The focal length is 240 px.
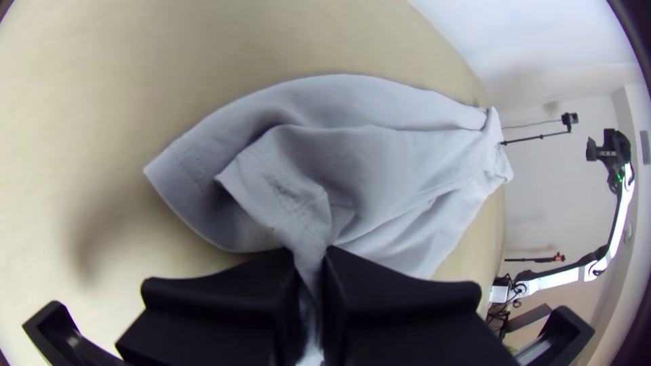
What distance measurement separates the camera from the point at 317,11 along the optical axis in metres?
0.141

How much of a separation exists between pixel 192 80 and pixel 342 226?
0.346ft

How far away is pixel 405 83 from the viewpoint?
20.7 centimetres

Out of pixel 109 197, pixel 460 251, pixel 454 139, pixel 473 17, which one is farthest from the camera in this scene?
pixel 473 17

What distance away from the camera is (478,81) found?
0.577 m

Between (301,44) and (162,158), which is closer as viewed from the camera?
(162,158)

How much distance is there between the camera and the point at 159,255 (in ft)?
0.253

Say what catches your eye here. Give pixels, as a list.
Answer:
- t-shirt (380,156)

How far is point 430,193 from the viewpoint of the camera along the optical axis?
18.7 centimetres

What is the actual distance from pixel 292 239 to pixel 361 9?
0.223 meters

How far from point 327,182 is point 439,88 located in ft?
0.885

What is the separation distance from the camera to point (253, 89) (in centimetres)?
10.9

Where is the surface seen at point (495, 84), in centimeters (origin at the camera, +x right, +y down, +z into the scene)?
(85.3, -46.9, 75.3)

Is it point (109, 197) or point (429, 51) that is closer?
point (109, 197)

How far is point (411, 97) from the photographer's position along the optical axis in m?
0.191

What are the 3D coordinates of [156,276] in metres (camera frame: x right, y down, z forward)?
(-0.062, 0.037, 0.075)

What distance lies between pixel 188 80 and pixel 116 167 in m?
0.050

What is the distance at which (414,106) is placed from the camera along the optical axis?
0.629 ft
